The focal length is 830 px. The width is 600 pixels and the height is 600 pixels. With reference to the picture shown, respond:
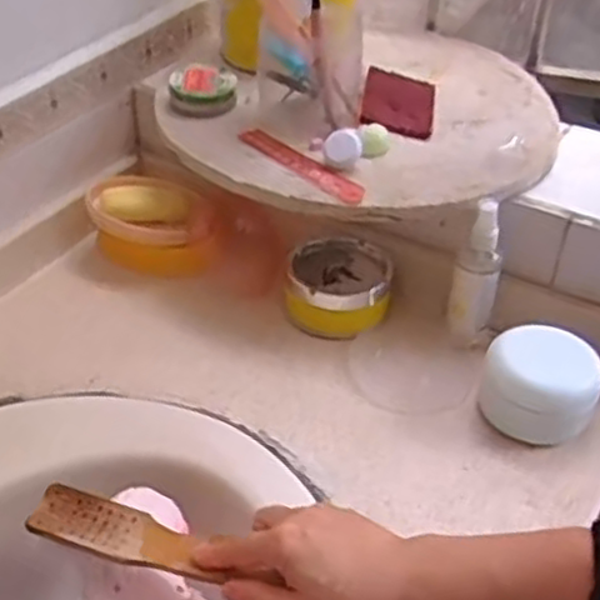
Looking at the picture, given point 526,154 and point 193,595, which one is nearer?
point 193,595

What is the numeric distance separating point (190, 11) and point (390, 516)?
0.66 m

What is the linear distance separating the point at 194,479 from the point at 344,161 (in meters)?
0.31

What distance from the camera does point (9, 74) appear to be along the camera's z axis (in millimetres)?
818

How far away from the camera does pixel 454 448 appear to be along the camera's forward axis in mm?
689

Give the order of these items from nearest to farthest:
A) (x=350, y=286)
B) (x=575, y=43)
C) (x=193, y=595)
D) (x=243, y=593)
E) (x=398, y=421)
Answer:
(x=243, y=593)
(x=193, y=595)
(x=398, y=421)
(x=350, y=286)
(x=575, y=43)

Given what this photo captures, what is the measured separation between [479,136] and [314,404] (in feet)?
0.99

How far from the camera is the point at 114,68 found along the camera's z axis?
887mm

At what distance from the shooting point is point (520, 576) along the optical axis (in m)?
0.41

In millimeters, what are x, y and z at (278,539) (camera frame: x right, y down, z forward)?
(-12, 131, 451)

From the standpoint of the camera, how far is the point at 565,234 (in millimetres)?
738

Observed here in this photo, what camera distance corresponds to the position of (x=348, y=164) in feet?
2.48

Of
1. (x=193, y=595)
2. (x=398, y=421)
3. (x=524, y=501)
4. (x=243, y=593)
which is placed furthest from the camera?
(x=398, y=421)

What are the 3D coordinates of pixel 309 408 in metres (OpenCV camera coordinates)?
(0.008, 0.094, 0.719)

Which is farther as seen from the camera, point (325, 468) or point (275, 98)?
point (275, 98)

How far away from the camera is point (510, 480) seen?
66.8 cm

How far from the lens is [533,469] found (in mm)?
679

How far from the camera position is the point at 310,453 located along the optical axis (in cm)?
67.9

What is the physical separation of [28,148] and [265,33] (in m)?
0.26

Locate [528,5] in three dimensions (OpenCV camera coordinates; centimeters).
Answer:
(25.3, -32.8, 97.6)

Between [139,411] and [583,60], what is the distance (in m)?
0.65

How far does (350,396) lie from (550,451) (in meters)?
0.17

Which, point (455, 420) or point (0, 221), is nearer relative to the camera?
point (455, 420)
